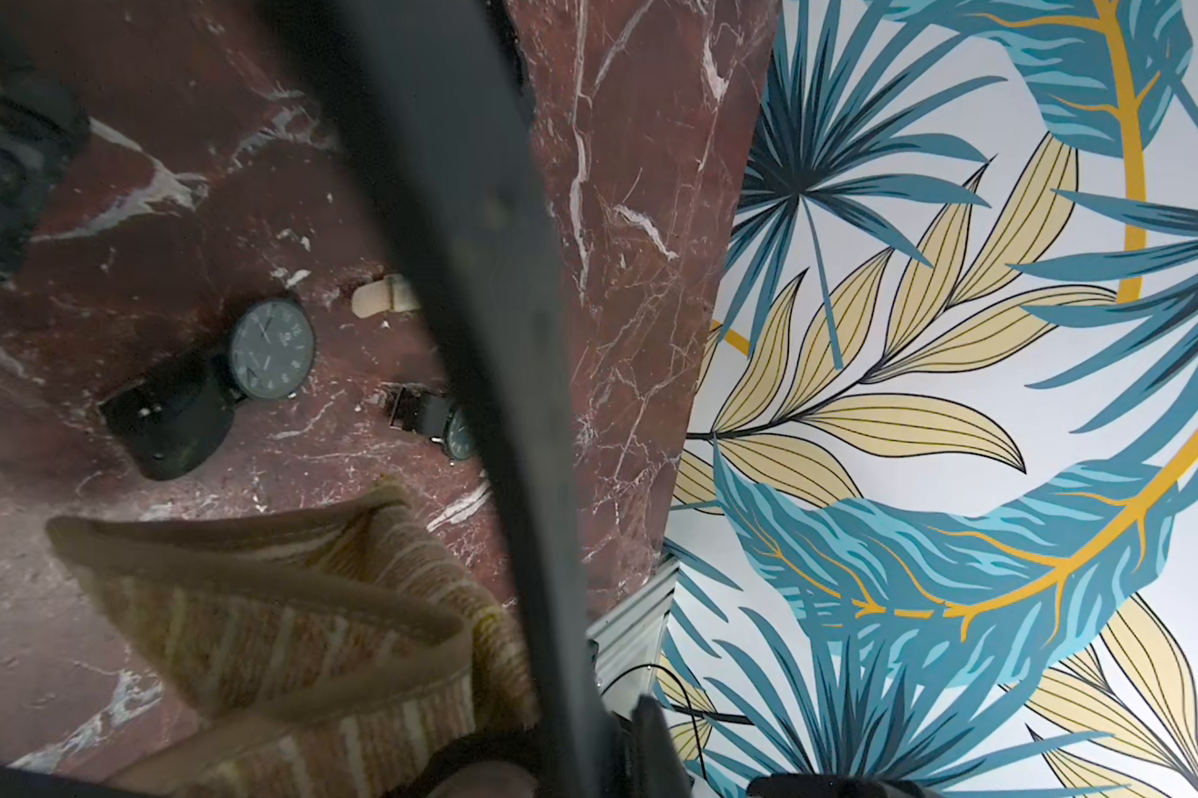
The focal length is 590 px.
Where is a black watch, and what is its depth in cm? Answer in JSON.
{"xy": [421, 412], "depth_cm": 30.4}
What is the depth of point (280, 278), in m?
0.249
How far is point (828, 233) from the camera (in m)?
0.678
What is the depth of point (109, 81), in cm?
18.7
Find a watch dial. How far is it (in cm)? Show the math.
Location: (269, 353)
Opposite edges: (271, 300), (271, 398)
Apparent size = 398 - 300 = 98 px
Physical size ≈ 3.8 cm
Distance = focal length × physical size / apparent size = 590 × 3.8 / 98 = 22.9 cm
